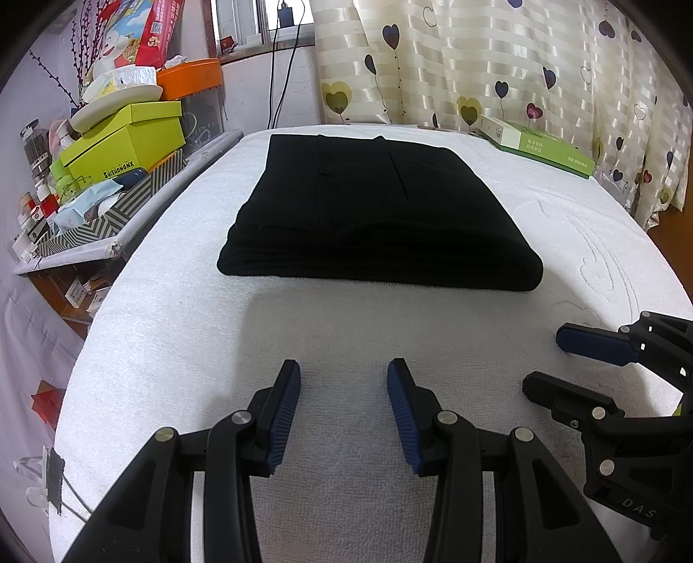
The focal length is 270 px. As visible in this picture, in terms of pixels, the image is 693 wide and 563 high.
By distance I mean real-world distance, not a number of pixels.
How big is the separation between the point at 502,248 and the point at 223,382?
6.67 inches

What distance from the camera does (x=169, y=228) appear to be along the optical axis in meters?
0.221

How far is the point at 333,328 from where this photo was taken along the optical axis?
14.1cm

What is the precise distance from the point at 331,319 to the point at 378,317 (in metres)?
0.026

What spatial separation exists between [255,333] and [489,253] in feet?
0.462

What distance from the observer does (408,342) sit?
0.133m

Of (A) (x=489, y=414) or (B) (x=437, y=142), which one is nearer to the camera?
(A) (x=489, y=414)

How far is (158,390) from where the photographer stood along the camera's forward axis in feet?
0.380

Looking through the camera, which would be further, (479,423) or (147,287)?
(147,287)

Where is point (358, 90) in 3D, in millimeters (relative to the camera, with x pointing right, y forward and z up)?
(32, 398, 399)

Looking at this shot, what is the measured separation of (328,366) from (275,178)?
0.483 feet

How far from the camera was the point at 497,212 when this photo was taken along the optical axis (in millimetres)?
165

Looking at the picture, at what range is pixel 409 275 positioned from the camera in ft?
0.504

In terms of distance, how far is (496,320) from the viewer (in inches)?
5.44

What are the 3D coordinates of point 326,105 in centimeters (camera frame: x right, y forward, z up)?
(-3.2, 44.1, 39.1)

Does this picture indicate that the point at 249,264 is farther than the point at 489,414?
Yes

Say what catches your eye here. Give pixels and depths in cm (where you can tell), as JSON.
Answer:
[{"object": "black pants", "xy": [376, 217], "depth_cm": 15.0}, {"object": "orange box", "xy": [191, 78]}, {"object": "lime-green box", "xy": [129, 130]}, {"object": "white plate", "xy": [117, 102]}, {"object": "white towel", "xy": [173, 325], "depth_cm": 14.4}]

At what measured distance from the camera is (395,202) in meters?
0.167
